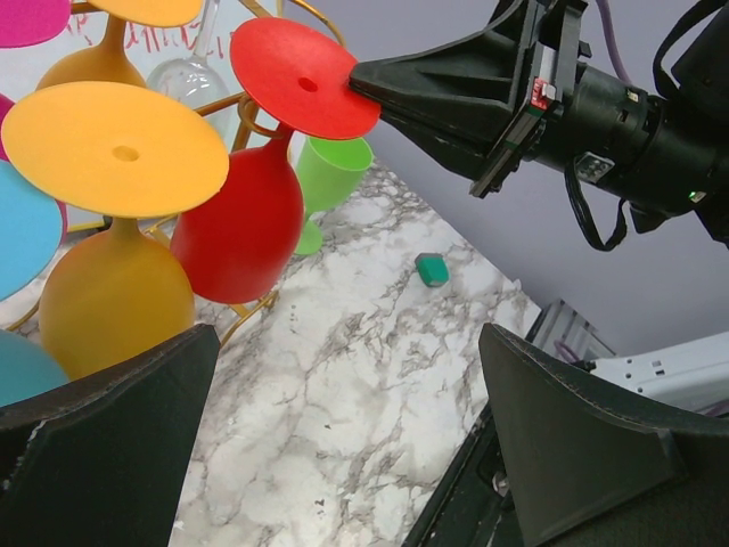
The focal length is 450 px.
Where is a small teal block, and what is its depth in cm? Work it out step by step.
Pixel: (431, 267)
Endpoints: (427, 253), (438, 286)
Size in pixels = sqrt((438 - 427)^2 + (286 - 253)^2) = 35 px
True size ≈ 5.7 cm
Distance = focal length * true size / size in pixels = 450 * 5.7 / 35 = 73.3 cm
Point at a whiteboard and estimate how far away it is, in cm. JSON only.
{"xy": [150, 46], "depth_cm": 48.0}
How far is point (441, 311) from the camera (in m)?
0.682
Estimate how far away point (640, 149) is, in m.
0.239
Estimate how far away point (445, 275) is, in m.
0.709
